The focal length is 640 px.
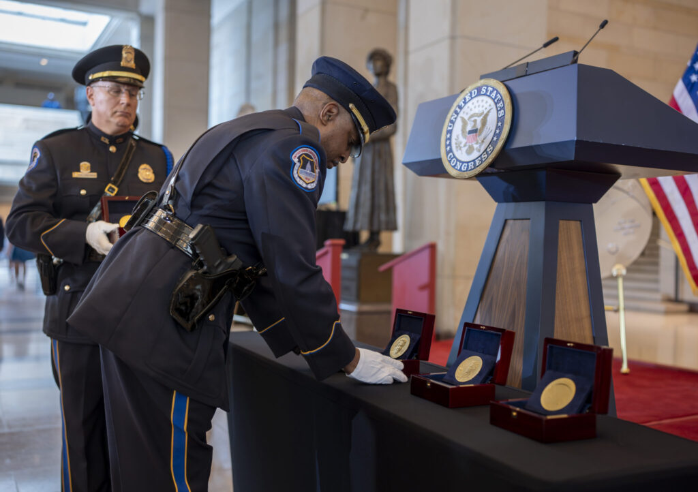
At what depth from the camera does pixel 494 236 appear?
5.98 feet

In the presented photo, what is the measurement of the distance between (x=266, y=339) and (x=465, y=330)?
0.52 metres

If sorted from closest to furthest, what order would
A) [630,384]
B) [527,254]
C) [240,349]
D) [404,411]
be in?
[404,411]
[527,254]
[240,349]
[630,384]

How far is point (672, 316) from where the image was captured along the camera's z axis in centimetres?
868

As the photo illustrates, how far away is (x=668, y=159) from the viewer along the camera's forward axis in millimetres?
1542

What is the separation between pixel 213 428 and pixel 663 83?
29.2 ft

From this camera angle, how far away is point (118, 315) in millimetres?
1368

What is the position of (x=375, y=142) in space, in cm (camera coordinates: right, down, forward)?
(28, -109, 669)

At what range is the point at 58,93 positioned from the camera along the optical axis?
78.5 ft

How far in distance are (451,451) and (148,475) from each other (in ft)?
2.30

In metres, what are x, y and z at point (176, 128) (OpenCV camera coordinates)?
(-3.24, -2.21, 11.97)

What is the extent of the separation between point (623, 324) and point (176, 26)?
1036 cm

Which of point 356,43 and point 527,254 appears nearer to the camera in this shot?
point 527,254

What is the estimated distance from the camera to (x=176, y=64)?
11883 millimetres

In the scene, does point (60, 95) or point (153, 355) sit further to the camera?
point (60, 95)

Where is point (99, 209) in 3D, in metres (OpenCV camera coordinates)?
(-0.86, -0.13, 2.20)

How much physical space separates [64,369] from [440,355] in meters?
2.98

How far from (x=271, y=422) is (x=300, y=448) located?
187mm

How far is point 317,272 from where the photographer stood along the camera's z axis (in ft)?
4.45

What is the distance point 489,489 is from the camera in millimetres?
1003

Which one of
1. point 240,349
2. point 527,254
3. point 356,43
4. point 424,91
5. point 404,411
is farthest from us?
point 356,43

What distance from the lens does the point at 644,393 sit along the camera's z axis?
11.0ft

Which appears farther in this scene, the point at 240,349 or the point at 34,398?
the point at 34,398
